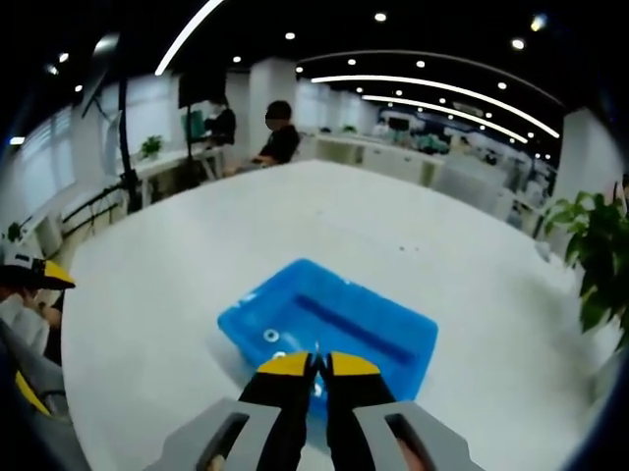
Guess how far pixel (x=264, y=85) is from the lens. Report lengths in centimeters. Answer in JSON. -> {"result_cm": 255.1}
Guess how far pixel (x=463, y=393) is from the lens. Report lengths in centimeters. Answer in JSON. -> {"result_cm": 14.0}
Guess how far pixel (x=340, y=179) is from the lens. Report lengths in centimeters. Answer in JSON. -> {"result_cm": 73.3}
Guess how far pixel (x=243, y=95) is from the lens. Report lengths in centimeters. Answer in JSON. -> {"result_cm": 308.5}
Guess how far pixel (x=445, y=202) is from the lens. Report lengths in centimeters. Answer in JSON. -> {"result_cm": 63.3}
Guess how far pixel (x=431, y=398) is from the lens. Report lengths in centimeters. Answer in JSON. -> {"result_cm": 14.5}
